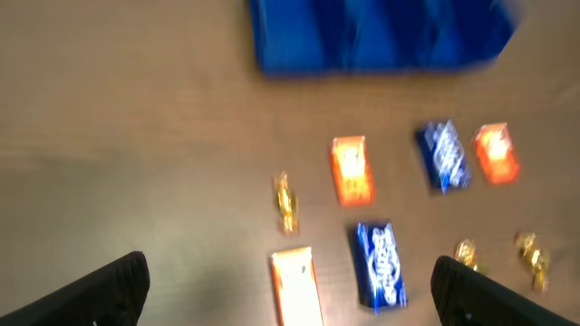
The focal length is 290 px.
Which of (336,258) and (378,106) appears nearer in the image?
(336,258)

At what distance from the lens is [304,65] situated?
13.31 inches

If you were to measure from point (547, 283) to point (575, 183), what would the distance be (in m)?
0.156

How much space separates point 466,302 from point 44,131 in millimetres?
355

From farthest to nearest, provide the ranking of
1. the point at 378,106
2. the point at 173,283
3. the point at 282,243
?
the point at 378,106, the point at 282,243, the point at 173,283

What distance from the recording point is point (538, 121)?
0.424 m

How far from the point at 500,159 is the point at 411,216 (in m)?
0.165

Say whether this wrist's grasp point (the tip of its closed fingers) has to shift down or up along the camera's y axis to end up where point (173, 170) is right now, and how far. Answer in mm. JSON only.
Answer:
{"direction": "up", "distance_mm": 29}

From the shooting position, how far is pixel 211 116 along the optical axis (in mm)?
325

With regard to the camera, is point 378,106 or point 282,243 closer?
point 282,243

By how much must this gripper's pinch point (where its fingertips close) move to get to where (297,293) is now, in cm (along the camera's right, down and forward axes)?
(1.2, 8.6, 17.7)

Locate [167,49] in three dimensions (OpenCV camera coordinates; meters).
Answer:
(-0.139, -0.135, 0.345)

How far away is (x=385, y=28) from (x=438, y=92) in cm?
11.5

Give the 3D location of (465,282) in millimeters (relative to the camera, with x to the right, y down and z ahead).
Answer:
(47, 31, 77)

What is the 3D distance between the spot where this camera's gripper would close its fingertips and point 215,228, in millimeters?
199

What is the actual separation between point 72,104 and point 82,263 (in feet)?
0.525

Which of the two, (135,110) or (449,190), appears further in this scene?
(449,190)

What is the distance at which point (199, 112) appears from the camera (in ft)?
1.062

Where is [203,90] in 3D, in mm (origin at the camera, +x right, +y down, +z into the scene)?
(-93, -84, 335)

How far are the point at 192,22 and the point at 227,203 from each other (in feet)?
0.780

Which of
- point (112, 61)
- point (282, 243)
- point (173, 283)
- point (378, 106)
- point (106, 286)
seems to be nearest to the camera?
point (106, 286)

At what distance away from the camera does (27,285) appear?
0.237 meters

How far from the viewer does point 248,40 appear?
374mm

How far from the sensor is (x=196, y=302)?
25.8 cm

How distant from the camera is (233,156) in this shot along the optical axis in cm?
31.3

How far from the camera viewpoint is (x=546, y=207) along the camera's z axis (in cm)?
37.2

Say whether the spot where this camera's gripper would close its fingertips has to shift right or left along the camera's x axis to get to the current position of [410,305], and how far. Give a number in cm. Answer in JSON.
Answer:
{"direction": "right", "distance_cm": 12.7}
